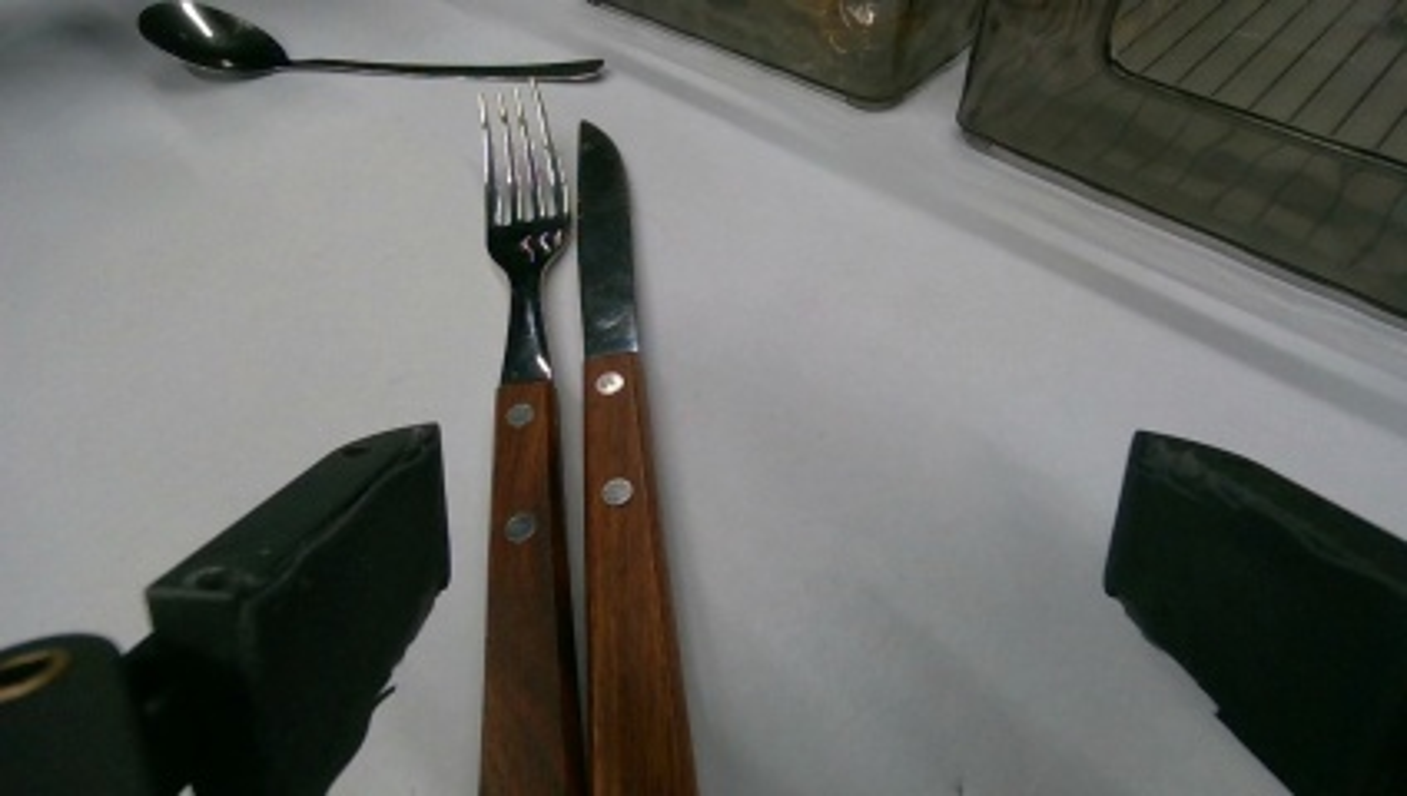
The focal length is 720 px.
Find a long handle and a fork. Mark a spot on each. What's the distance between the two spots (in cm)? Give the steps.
Long handle: pixel (539, 701), depth: about 11.4 cm
Fork: pixel (529, 747), depth: about 11.0 cm
Difference in the image plane: about 0.5 cm
Depth difference = 11.4 - 11.0 = 0.4 cm
Distance = sqrt(difference in the image plane^2 + depth difference^2) = sqrt(0.5^2 + 0.4^2) = 0.6 cm
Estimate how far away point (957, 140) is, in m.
0.207
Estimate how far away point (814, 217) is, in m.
0.193
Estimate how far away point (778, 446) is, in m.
0.150
